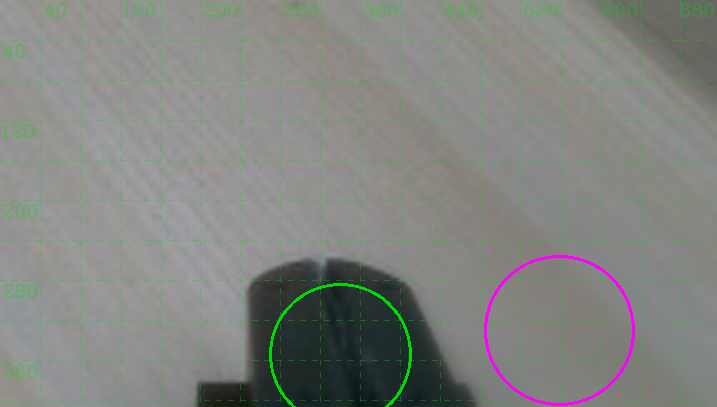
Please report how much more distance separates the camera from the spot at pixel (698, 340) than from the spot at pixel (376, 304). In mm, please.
48
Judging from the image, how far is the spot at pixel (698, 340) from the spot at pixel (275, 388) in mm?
88
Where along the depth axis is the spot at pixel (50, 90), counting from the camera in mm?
150
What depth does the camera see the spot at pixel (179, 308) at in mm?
133
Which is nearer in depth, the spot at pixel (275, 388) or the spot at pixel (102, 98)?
spot at pixel (275, 388)
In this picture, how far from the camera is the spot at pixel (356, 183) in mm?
149
